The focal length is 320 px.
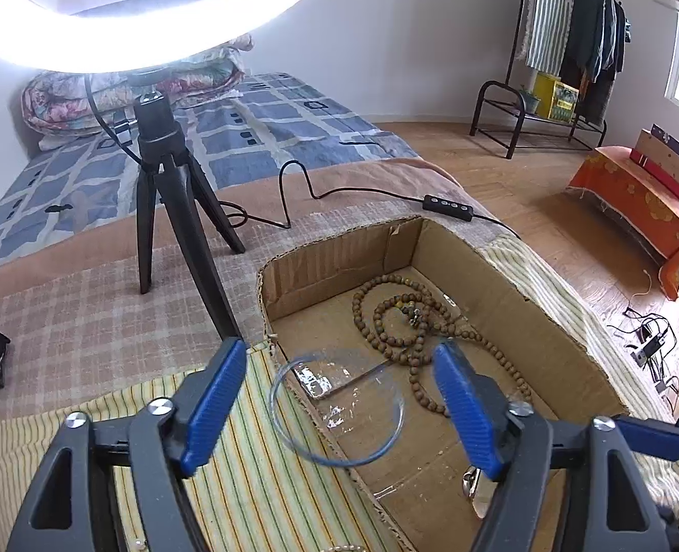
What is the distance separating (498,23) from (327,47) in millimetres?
1208

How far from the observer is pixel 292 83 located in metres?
1.028

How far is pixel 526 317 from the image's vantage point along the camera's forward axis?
0.710ft

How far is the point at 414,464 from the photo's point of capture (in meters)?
0.182

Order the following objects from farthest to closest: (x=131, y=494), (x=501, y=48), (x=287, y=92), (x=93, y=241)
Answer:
(x=501, y=48), (x=287, y=92), (x=93, y=241), (x=131, y=494)

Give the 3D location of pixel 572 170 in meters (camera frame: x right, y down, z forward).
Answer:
(1.494, -0.653, 1.543)

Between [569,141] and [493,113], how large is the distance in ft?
3.355

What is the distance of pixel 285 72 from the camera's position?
4.109 feet

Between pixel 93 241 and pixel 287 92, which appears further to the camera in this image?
pixel 287 92

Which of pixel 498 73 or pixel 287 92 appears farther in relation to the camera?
pixel 498 73

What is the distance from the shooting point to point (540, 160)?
156.6 cm

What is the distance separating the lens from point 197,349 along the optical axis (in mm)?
240

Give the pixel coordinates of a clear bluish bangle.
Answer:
(336, 408)

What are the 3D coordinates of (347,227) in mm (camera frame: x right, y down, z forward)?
(9, -56, 363)

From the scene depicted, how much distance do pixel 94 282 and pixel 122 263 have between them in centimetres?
4.0

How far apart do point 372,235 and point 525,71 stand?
6.611 feet

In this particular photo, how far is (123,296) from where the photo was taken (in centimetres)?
26.7

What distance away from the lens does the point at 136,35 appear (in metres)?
0.100

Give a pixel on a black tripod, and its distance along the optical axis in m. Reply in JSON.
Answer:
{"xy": [166, 184], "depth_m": 0.178}
